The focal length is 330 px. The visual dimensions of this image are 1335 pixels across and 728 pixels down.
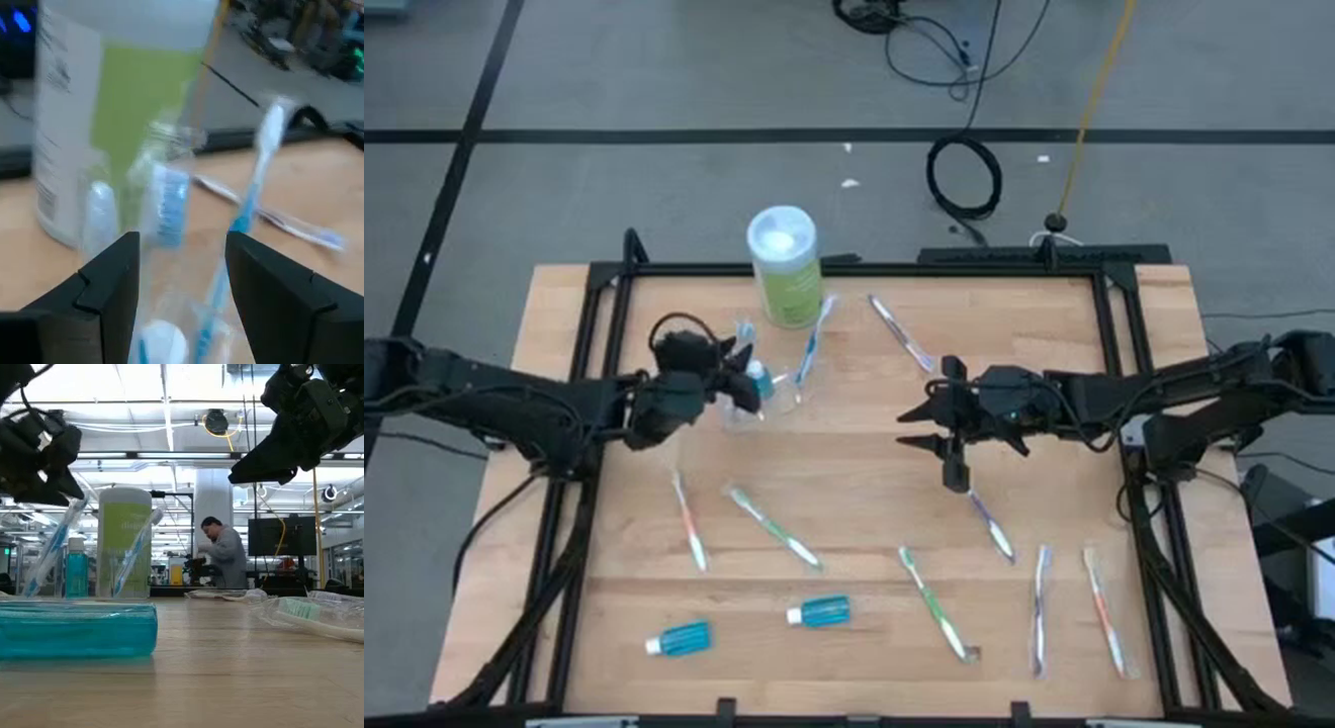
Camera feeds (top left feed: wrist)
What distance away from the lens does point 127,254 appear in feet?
0.282

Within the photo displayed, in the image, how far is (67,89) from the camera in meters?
0.194

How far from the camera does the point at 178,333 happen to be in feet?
0.517

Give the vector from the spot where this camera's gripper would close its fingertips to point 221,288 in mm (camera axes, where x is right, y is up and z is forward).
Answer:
(35, -75, 187)

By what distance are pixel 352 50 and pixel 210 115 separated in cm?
288.1

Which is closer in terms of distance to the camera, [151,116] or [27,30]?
[151,116]

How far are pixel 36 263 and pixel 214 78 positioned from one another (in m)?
3.237

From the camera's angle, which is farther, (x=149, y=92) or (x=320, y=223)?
(x=320, y=223)

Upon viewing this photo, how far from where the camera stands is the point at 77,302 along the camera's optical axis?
0.197 ft

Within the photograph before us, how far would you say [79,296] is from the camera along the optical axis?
0.063 meters

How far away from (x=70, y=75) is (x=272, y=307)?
0.554ft

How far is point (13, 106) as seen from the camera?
1.927 metres

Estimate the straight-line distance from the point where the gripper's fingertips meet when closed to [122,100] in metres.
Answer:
0.113

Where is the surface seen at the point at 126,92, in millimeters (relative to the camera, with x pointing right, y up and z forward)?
(-33, 52, 191)

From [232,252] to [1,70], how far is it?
8.180ft

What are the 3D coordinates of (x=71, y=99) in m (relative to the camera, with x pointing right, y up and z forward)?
(-0.068, 0.051, 0.197)

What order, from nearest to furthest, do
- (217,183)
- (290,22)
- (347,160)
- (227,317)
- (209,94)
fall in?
(227,317) < (217,183) < (347,160) < (209,94) < (290,22)

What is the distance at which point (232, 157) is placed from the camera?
1.568ft

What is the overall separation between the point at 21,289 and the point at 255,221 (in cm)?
25.5

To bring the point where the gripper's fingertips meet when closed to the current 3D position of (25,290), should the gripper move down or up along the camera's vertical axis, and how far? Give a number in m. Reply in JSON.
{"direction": "down", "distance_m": 0.063}

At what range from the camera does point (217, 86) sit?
313.3 cm

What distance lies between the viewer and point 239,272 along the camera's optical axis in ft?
0.314

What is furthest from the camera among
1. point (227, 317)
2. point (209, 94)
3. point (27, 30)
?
point (209, 94)

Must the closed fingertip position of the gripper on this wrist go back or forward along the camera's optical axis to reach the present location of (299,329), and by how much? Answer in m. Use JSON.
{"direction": "back", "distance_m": 0.044}

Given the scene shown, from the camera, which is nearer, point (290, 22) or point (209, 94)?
point (209, 94)

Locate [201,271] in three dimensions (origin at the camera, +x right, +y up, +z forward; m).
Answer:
(0.018, -0.083, 0.305)

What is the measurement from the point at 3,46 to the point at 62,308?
2449 mm
